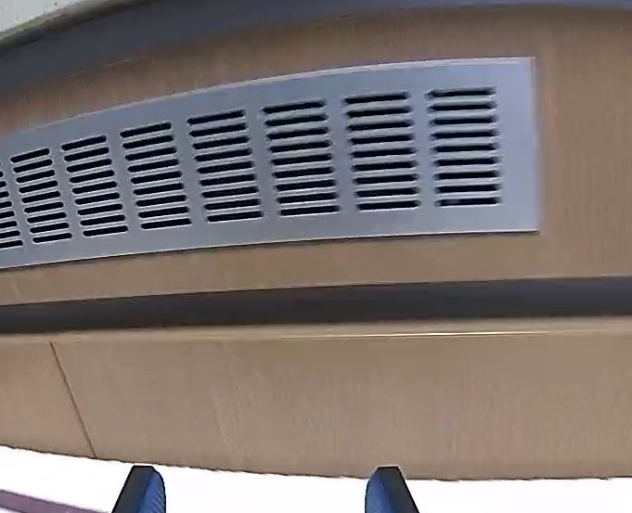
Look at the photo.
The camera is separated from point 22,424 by 370 millimetres.
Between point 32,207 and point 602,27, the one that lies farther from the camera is point 32,207.
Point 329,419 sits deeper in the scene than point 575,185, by 72 millimetres.
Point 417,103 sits 244 millimetres from the camera.
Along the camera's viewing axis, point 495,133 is 244 millimetres out.
